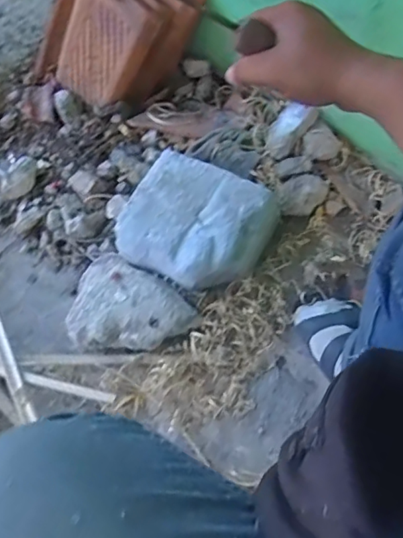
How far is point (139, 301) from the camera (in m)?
0.806
